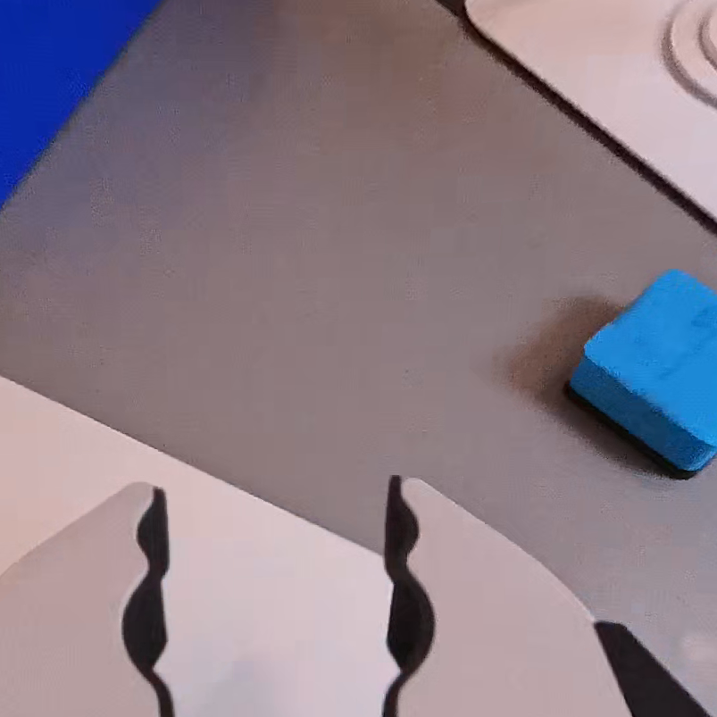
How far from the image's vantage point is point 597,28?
14.30 inches

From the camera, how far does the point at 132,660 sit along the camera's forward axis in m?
0.09

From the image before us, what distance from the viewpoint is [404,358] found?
0.26 meters

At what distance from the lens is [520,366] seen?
10.16 inches

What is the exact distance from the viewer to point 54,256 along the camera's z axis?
27.8cm

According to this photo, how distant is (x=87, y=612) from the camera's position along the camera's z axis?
0.09m

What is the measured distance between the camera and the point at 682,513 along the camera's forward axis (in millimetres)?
227
